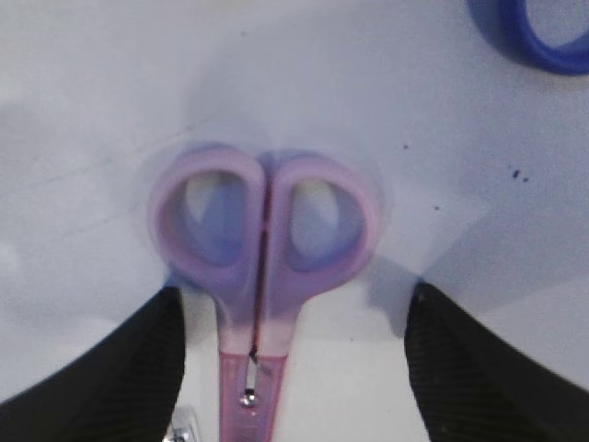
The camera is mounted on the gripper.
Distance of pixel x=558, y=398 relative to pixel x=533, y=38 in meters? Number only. 0.064
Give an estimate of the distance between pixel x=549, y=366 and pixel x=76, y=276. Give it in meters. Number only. 0.132
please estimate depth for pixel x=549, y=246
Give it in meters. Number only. 0.113
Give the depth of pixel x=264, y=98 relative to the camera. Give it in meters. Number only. 0.095
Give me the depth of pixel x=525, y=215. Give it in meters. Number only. 0.109
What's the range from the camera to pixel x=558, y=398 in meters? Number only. 0.069
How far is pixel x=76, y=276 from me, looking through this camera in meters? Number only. 0.114
